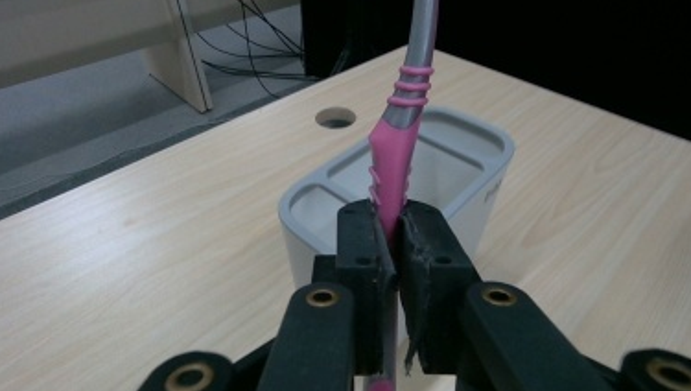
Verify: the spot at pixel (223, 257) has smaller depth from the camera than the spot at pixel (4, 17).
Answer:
Yes
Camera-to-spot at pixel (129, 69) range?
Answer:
About 2055 millimeters
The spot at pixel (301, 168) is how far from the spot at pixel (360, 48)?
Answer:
About 1123 millimeters
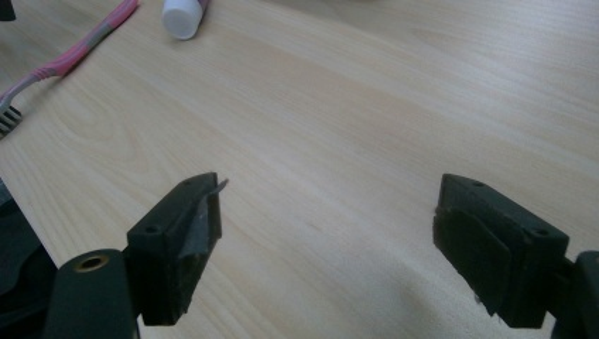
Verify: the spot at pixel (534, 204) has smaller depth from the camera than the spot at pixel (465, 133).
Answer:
Yes
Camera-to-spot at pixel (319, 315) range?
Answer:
About 128 millimeters
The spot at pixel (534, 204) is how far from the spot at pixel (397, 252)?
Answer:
About 68 millimeters
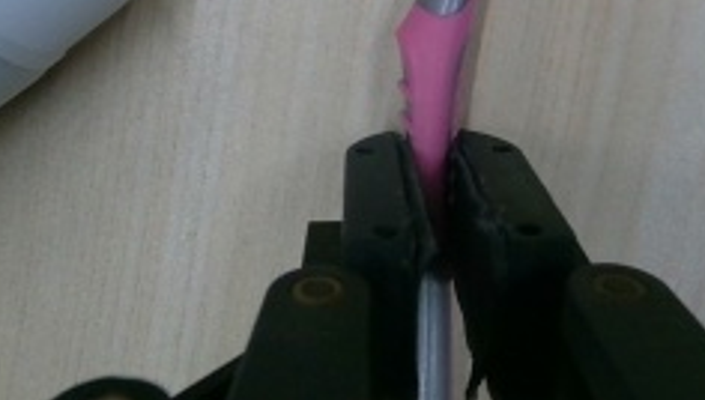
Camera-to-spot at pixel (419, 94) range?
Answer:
About 95 millimeters
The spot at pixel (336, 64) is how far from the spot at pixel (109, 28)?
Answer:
About 40 millimeters
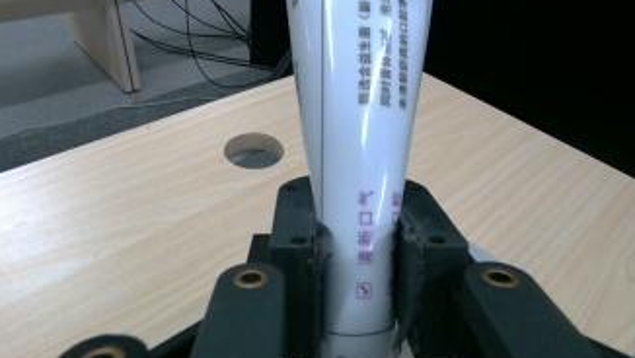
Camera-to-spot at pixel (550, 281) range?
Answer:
About 281 millimeters
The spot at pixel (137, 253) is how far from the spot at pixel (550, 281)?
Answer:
About 269 millimeters
